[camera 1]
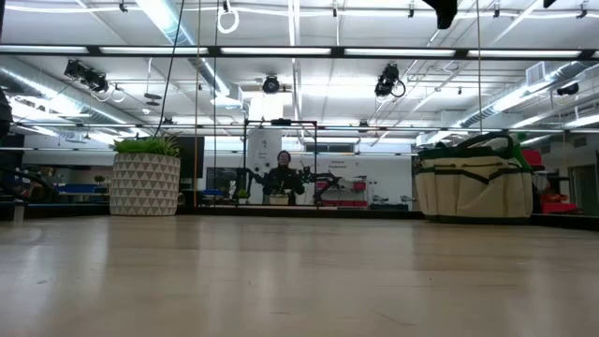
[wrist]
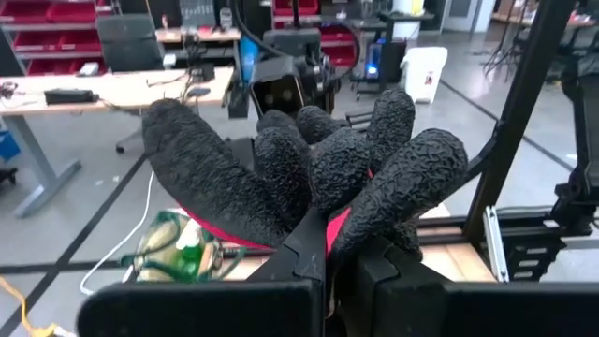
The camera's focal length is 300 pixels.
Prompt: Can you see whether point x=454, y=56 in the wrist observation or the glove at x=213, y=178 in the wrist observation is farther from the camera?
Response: Point x=454, y=56 in the wrist observation.

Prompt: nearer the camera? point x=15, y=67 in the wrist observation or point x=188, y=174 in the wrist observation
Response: Point x=188, y=174 in the wrist observation.

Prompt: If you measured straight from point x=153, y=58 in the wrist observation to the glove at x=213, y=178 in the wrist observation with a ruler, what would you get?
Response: 3.12 meters.

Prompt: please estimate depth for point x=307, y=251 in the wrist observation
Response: 0.07 meters.

